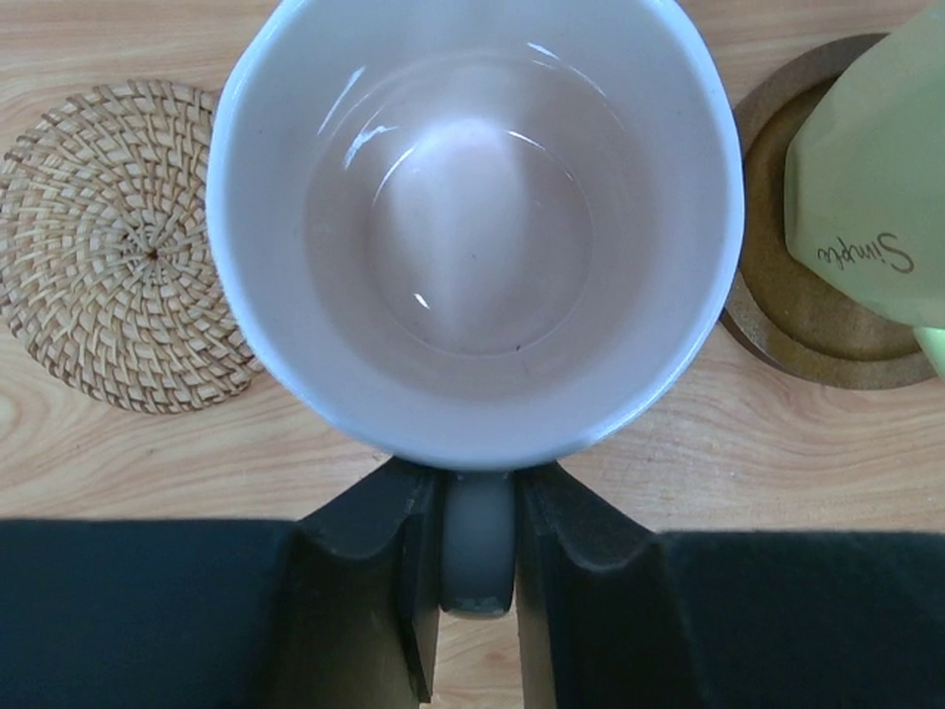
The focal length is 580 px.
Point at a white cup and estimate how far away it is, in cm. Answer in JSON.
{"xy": [477, 203], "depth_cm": 13.8}
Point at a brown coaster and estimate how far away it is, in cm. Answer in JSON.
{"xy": [112, 302], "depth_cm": 18.9}
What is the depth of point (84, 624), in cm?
3.0
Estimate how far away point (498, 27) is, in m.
0.11
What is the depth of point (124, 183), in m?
0.19
